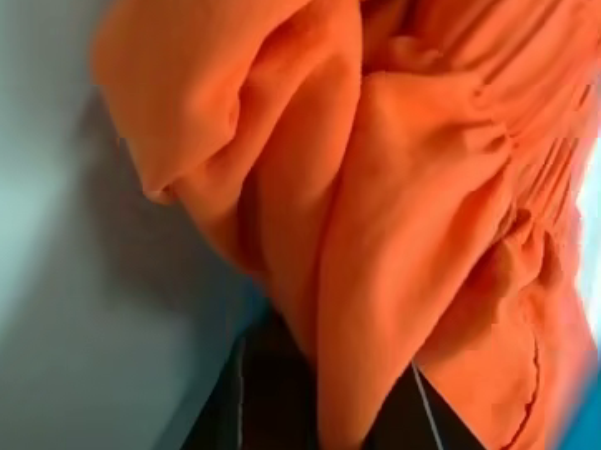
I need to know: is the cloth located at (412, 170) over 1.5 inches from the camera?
Yes
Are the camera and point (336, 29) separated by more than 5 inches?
No
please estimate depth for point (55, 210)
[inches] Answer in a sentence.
Point (55, 210) is at a depth of 3 inches.
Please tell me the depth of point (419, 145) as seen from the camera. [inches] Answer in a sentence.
Along the camera's viewing axis, point (419, 145) is 3 inches out.
